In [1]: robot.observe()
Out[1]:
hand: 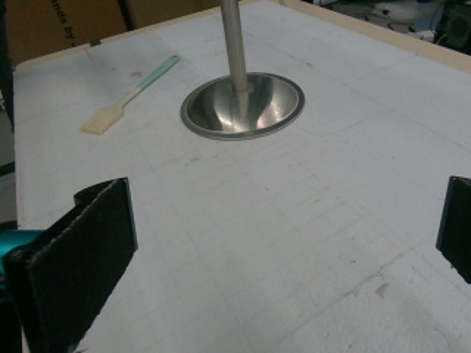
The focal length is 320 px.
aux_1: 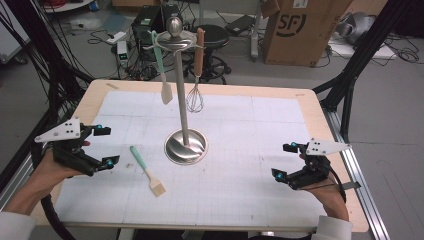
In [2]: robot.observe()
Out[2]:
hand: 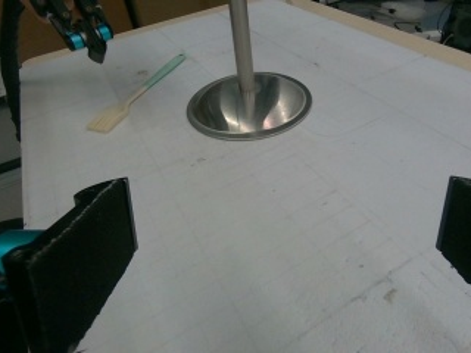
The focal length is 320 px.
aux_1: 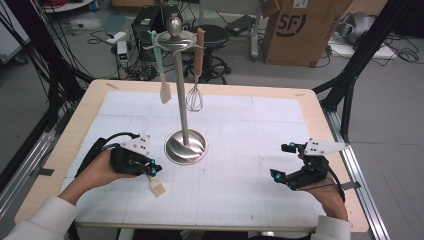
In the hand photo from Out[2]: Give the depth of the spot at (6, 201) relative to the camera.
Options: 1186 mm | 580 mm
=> 1186 mm
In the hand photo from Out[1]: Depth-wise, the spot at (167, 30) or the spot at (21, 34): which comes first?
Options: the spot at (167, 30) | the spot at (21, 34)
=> the spot at (167, 30)
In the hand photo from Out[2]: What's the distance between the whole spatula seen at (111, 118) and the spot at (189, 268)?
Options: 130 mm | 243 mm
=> 243 mm
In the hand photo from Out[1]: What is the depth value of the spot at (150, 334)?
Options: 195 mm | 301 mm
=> 195 mm
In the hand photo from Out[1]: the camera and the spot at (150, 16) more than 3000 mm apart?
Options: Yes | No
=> No
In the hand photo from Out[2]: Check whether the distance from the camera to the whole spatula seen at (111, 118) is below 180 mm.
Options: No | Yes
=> No
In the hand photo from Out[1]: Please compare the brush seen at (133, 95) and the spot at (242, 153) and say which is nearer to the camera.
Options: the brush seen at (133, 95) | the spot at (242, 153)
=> the spot at (242, 153)
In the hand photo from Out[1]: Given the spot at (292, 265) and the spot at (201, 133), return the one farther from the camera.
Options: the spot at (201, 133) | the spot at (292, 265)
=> the spot at (201, 133)
